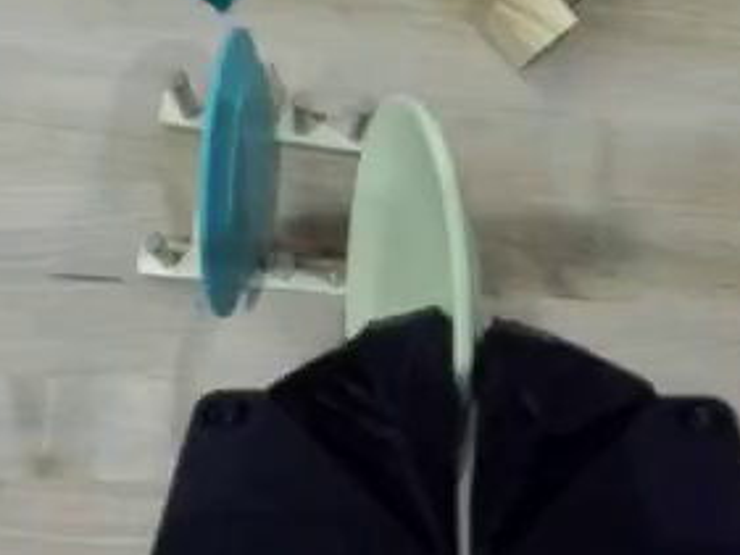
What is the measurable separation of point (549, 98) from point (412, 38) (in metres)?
0.074

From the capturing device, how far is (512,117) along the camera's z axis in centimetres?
47.2

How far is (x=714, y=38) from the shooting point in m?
0.485

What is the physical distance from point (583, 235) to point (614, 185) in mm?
31

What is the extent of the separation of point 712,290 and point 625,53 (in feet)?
0.422

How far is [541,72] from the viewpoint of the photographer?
0.475m

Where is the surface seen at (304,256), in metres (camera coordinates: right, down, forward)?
(-0.030, -0.010, 0.448)

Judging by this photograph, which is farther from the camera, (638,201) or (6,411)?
(638,201)

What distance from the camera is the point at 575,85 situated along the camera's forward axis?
47.6cm

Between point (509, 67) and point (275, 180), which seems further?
point (509, 67)

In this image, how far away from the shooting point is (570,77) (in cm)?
47.6

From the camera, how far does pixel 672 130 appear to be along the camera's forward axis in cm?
48.0

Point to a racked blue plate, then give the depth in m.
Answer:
(233,167), 0.344 m

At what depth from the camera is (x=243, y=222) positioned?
14.56 inches

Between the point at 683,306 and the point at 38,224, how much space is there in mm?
310

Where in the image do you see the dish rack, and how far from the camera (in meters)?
(306, 282), 0.442 meters

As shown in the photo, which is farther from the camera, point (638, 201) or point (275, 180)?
point (638, 201)

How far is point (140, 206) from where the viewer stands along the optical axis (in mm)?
453

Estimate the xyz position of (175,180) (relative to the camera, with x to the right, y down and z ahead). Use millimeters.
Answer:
(-89, -45, 455)

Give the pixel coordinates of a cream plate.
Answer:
(406, 243)
